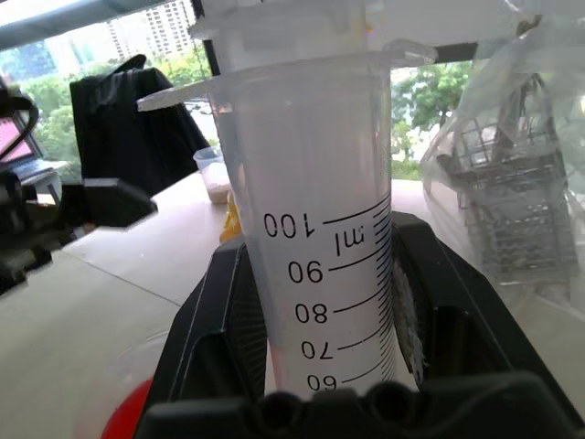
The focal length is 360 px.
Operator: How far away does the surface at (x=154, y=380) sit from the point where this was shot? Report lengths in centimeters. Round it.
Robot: 6 centimeters.
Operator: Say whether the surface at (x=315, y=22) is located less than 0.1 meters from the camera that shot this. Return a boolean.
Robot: True
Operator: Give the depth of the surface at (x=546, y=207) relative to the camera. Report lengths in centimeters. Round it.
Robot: 27 centimeters.
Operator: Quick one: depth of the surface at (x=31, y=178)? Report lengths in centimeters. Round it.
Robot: 20 centimeters.
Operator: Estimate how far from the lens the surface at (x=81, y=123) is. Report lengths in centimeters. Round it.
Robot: 95 centimeters.
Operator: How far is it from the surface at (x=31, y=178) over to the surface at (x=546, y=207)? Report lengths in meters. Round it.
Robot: 0.35 meters.
